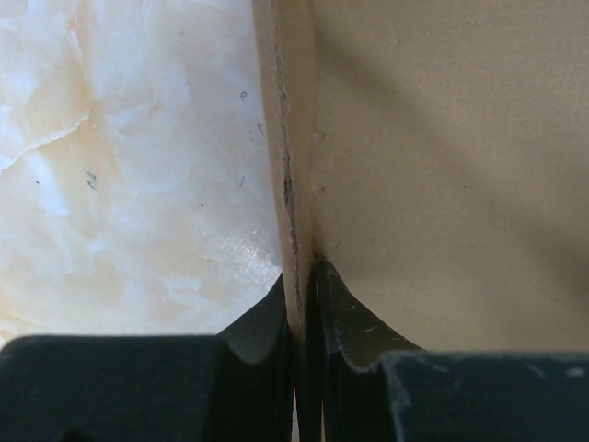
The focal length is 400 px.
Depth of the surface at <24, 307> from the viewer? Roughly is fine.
About 17 centimeters.
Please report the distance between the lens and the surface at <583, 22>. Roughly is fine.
About 11 centimeters.
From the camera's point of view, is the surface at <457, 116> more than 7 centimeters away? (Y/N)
Y.
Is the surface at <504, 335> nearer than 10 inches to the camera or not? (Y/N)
Y.
